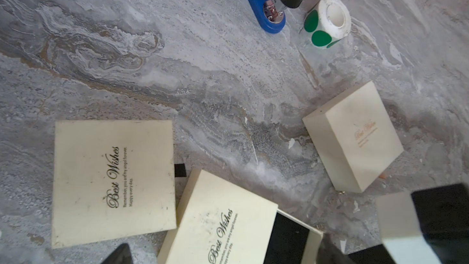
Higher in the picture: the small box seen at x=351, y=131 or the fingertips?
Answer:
In the picture, the small box seen at x=351, y=131 appears higher than the fingertips.
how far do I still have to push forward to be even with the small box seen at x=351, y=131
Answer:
Estimated 149 millimeters.
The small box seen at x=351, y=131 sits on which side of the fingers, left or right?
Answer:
From what I can see, right.
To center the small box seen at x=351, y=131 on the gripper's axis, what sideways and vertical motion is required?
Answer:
Move 140 millimeters to the right and 24 millimeters down.
